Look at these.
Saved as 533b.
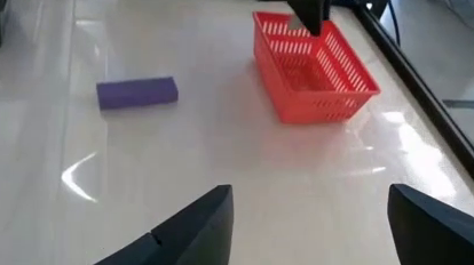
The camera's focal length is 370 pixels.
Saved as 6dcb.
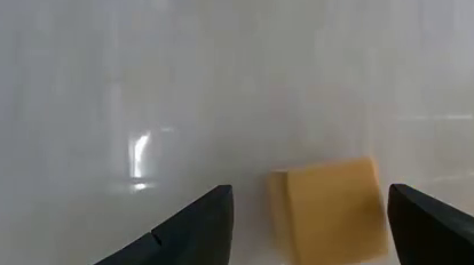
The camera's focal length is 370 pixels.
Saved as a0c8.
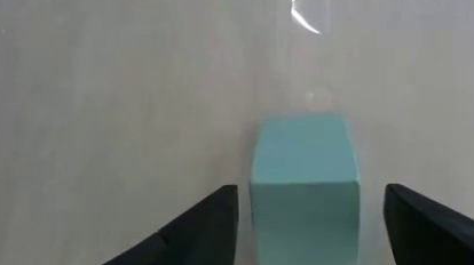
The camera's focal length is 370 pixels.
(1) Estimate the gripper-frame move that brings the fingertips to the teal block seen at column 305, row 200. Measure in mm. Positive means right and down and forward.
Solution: (-5, -4, -6)
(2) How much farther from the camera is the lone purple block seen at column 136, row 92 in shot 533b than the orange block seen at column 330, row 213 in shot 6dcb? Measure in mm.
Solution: 265
